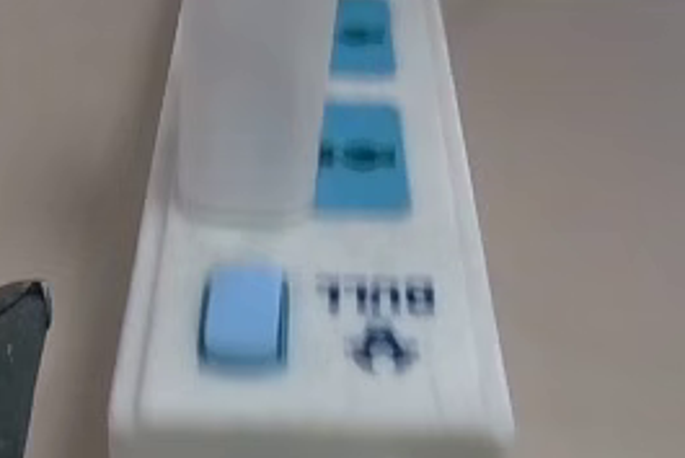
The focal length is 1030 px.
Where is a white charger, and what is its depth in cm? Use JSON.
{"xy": [254, 34], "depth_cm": 14.0}
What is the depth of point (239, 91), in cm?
14.7
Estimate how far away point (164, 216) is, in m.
0.168
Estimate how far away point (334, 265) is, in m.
0.159
